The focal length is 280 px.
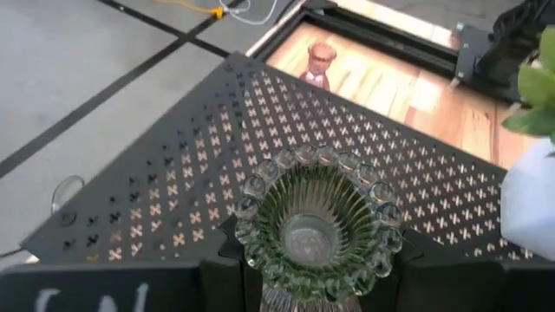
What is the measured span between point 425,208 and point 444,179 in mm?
34

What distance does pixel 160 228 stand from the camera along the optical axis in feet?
0.539

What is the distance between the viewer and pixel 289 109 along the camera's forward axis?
0.235 m

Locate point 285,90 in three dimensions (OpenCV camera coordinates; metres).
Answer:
(0.005, -0.060, 0.249)

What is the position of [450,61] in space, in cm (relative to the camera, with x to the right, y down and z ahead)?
(33.3, -19.0, 54.2)

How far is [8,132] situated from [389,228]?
5.903 feet

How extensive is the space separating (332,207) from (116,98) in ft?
5.652

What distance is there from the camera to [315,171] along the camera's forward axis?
8.0 cm

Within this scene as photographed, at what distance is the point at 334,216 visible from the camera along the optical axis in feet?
0.280

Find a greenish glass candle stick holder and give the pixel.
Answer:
[316,223]

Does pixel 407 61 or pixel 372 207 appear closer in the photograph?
pixel 372 207

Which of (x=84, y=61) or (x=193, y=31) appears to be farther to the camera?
(x=193, y=31)

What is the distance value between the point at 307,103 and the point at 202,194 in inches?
4.69

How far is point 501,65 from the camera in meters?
0.470

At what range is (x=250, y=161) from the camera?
0.659 feet

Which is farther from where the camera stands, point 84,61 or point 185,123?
point 84,61

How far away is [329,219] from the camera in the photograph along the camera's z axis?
86 millimetres

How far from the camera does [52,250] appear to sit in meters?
0.152
